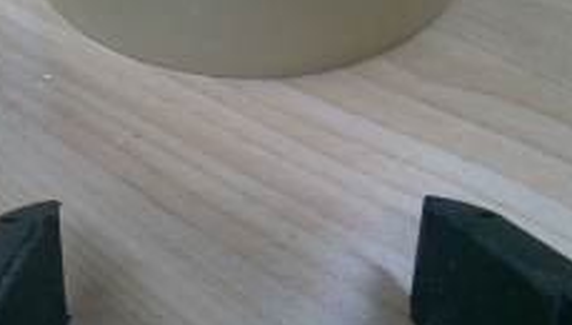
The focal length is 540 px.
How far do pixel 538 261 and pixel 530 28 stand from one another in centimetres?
10.5

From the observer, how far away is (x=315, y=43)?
0.434ft

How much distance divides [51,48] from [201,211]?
0.203 feet

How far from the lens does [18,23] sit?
0.139m

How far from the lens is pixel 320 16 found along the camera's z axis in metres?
0.126

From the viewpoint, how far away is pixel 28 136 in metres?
0.120

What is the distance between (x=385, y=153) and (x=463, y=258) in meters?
0.052

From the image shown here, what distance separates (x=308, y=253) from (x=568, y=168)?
0.064m

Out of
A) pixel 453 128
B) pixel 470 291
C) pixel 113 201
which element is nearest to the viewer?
pixel 470 291

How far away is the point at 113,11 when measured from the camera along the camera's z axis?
4.95 inches

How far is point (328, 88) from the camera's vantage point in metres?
0.140

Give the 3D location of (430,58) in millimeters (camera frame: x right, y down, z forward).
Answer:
(36, -26, 149)

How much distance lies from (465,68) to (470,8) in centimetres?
2.3

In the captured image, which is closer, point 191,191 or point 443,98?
point 191,191

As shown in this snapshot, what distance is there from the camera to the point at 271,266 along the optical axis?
0.111 m

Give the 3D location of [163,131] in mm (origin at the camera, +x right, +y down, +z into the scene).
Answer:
(-29, -7, 126)

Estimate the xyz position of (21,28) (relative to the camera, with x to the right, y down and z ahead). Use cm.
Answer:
(-7.1, -3.6, 13.8)

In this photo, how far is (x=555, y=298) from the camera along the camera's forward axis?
0.216 ft

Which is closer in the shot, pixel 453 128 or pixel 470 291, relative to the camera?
pixel 470 291

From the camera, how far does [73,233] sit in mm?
108

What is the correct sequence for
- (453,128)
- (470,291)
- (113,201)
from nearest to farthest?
(470,291) < (113,201) < (453,128)
